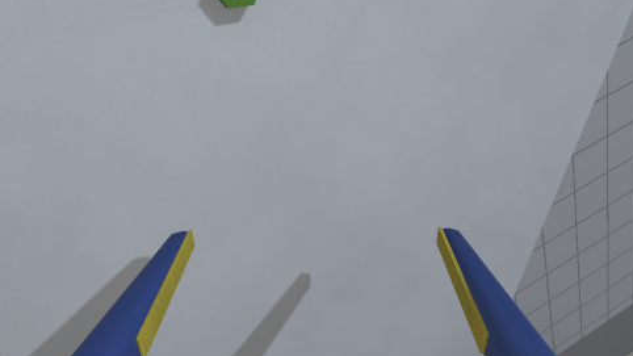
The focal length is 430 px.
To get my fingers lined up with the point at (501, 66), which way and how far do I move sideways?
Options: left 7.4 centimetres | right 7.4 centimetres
right 7.4 centimetres
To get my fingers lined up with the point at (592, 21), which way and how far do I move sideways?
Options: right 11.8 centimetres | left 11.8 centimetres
right 11.8 centimetres
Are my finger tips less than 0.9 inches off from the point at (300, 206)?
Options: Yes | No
No
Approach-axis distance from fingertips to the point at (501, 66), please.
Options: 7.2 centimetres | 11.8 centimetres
7.2 centimetres
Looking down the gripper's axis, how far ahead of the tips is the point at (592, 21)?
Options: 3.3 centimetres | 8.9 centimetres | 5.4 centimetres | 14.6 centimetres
8.9 centimetres
